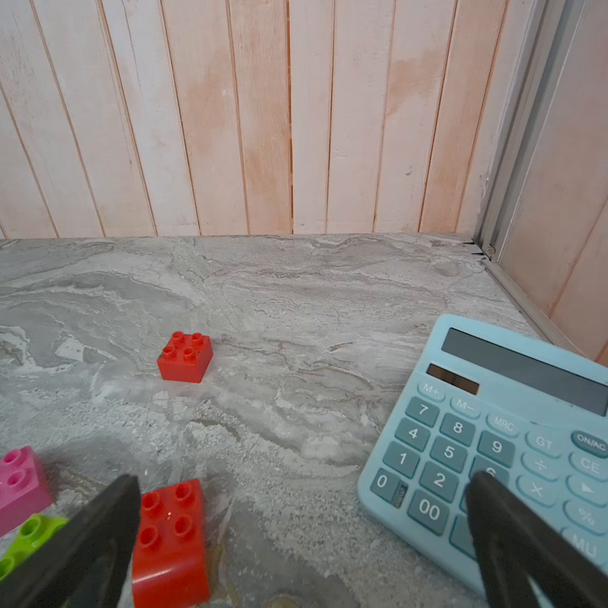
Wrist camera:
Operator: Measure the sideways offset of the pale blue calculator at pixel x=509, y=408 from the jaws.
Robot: It comes to 12.6cm right.
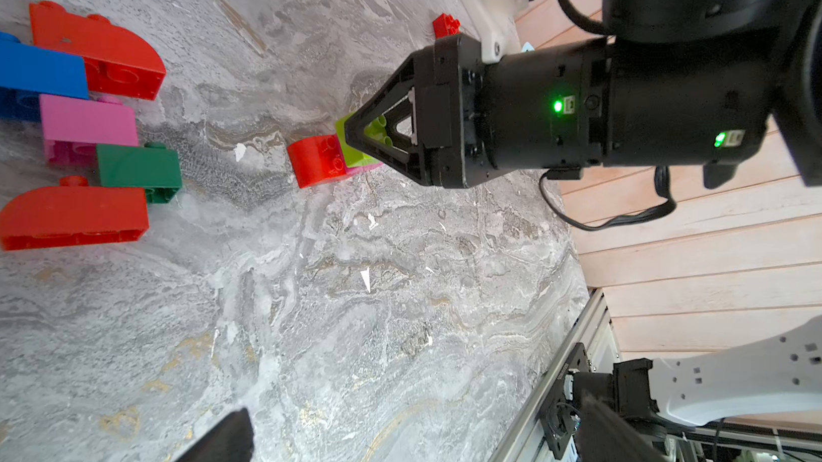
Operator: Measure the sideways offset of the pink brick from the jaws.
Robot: It comes to 15.1cm left.
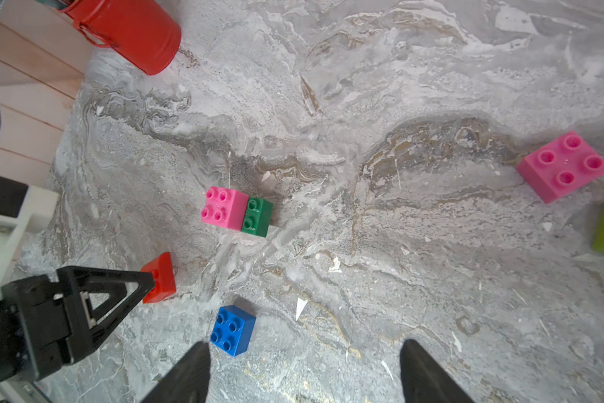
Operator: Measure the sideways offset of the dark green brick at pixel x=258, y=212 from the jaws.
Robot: It comes to 4.7cm left.
